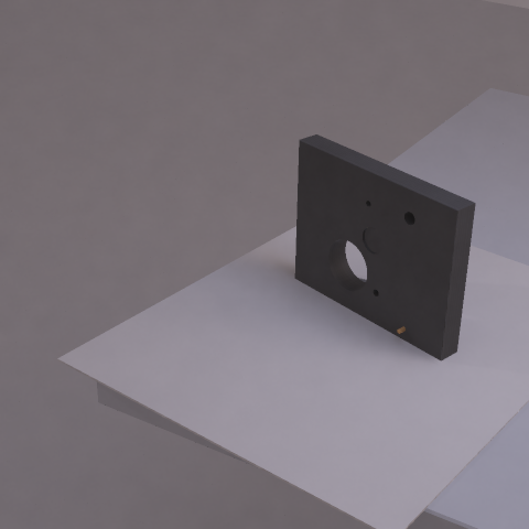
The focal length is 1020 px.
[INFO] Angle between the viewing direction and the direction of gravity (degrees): 61 deg
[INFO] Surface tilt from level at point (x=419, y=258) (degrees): 90 deg
